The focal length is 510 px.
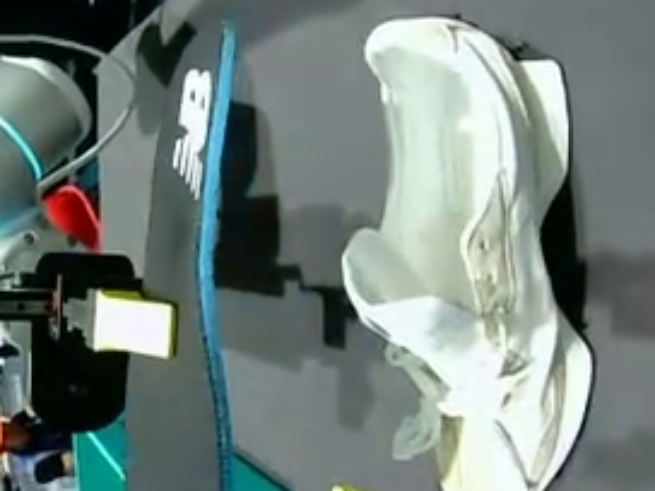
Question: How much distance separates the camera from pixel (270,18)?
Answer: 495 millimetres

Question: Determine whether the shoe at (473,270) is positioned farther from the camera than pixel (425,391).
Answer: nope

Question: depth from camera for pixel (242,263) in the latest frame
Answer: 555 millimetres

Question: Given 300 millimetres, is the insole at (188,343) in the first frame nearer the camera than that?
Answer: yep

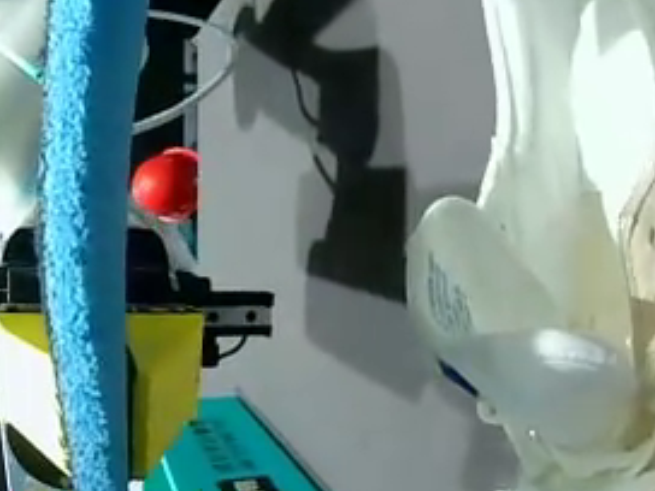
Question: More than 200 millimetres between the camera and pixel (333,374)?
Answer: yep

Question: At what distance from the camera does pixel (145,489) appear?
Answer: 647 millimetres

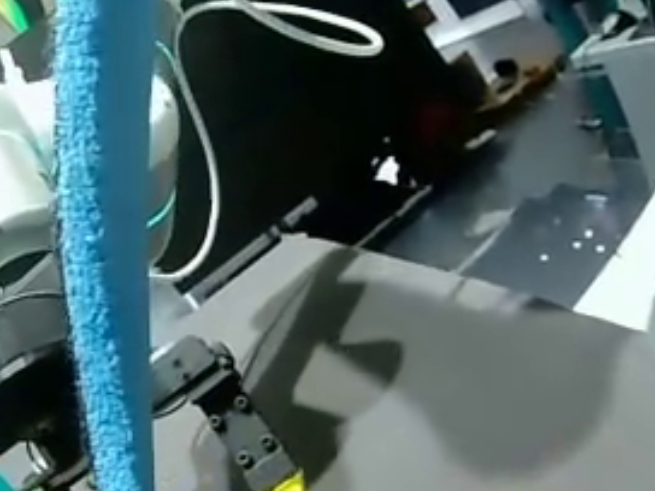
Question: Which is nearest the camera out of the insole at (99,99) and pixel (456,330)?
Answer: the insole at (99,99)

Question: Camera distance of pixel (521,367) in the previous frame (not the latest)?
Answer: 93 millimetres

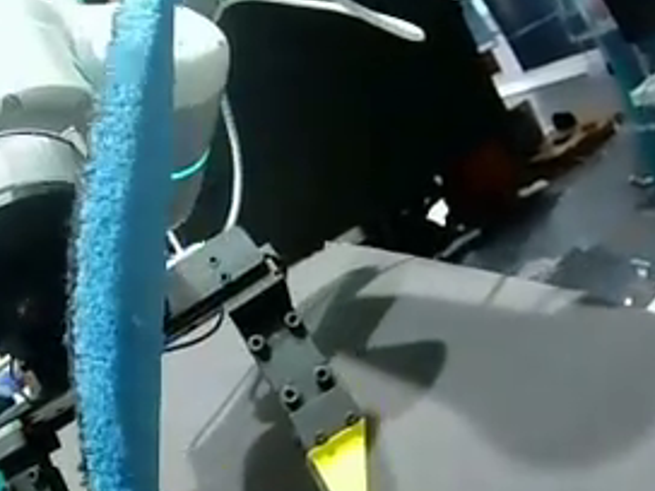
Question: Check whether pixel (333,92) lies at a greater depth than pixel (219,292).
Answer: yep

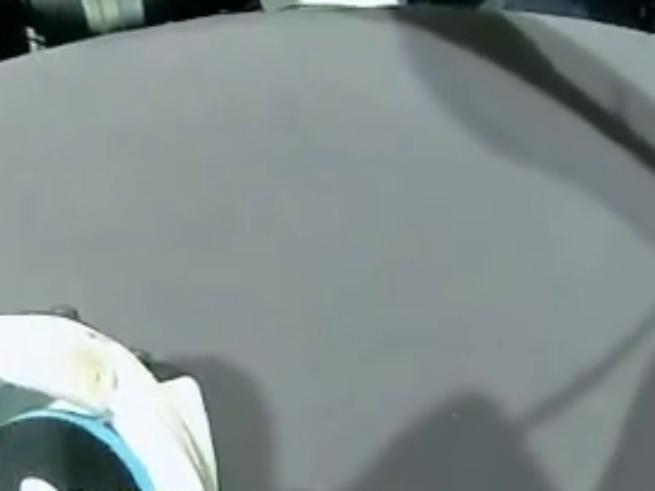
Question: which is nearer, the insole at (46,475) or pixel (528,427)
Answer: the insole at (46,475)

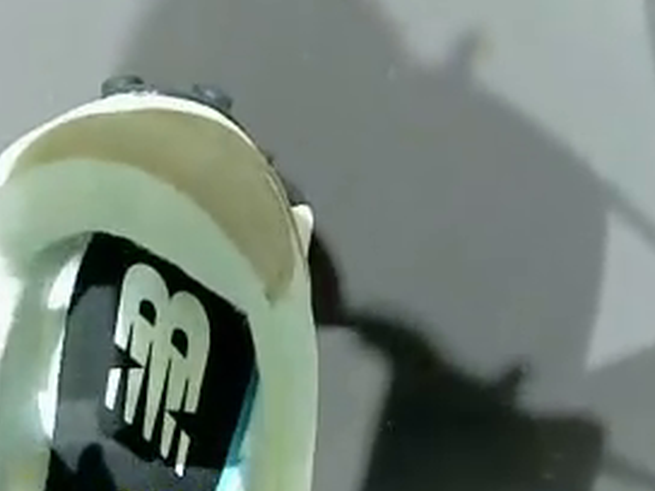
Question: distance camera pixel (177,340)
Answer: 135 millimetres

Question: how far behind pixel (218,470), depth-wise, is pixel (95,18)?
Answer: 25 millimetres

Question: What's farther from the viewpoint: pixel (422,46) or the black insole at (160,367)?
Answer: pixel (422,46)

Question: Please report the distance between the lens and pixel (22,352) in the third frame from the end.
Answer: 148 millimetres

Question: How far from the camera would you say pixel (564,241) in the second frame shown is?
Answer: 174 millimetres

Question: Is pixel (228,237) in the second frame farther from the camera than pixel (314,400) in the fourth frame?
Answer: yep

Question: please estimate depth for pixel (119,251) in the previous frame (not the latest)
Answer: 230 millimetres

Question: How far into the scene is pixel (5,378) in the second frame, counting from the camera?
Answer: 88 millimetres

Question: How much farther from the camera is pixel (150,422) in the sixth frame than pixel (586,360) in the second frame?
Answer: 44 millimetres

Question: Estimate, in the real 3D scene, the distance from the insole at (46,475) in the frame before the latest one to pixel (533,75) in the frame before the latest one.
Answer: 391 millimetres

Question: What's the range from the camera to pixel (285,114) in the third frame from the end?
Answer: 2232 millimetres

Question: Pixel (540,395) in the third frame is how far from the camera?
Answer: 310 millimetres

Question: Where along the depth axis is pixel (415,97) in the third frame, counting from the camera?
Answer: 2821 millimetres

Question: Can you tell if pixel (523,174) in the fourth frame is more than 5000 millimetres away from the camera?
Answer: nope

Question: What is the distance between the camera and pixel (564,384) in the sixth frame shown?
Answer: 215 millimetres

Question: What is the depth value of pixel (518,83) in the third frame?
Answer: 3220 millimetres

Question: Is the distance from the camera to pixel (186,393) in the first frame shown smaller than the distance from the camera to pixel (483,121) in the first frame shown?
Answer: yep

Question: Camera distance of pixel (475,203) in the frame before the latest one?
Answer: 284 millimetres

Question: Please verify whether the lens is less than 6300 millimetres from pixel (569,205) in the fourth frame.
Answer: yep

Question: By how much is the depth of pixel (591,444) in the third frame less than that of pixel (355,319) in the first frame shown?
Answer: 177 millimetres

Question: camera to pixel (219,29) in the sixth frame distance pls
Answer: 173 millimetres

